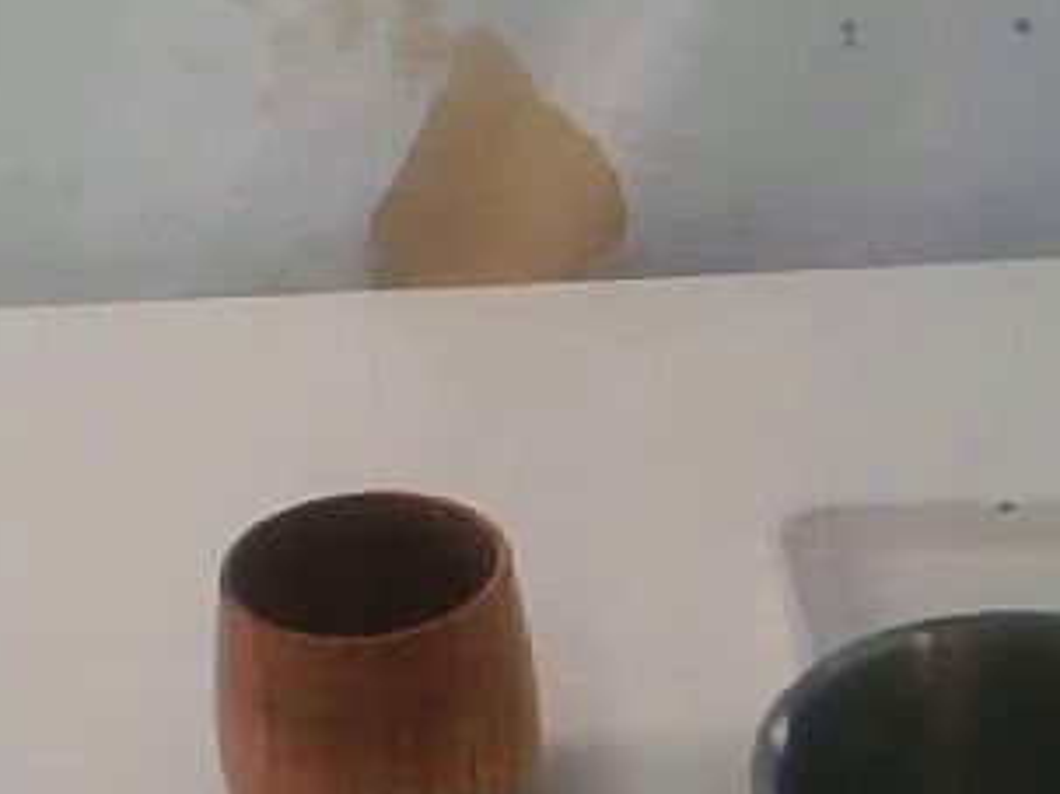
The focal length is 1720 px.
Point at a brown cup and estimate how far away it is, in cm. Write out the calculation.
Position in the image: (376, 676)
Edge pixels: (218, 708), (527, 647)
Size in the image = √((527 − 218)² + (708 − 647)²) = 315 px
Real size ≈ 6.9 cm
Depth = focal length × real size ÷ size in the image = 1720 × 6.9 ÷ 315 = 37.7 cm
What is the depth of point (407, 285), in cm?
73.7
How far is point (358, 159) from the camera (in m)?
0.708
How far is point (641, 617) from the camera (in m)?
0.500
